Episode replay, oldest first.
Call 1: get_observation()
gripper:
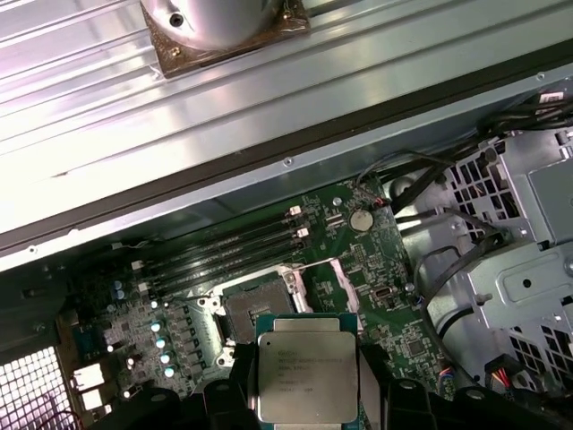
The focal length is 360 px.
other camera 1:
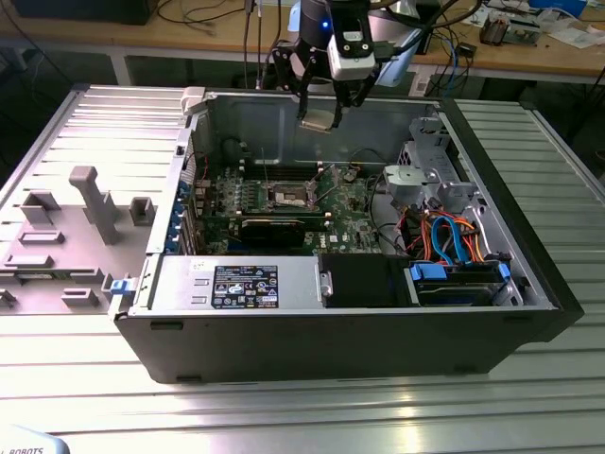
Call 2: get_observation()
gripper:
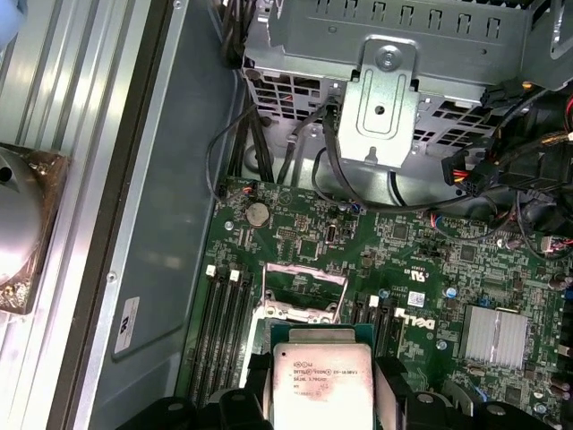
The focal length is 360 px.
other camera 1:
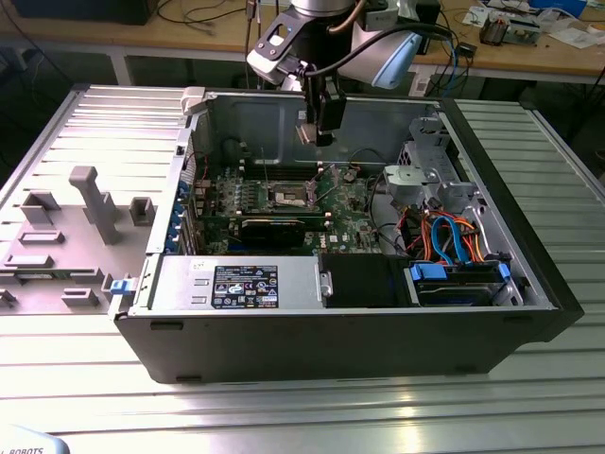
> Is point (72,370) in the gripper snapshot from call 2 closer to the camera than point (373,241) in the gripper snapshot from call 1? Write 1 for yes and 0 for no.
1
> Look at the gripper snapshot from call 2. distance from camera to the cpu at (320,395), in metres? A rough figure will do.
0.14
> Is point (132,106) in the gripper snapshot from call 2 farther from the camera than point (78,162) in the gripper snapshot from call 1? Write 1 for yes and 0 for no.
0
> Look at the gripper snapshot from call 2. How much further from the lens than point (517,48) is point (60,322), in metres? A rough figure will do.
0.11
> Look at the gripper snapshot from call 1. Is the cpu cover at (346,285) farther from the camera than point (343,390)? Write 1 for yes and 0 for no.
1
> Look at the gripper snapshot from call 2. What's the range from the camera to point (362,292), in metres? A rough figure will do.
0.30
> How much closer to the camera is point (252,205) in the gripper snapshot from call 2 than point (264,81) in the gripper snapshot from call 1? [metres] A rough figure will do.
0.06
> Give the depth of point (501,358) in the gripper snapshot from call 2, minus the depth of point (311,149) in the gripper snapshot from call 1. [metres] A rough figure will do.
0.10
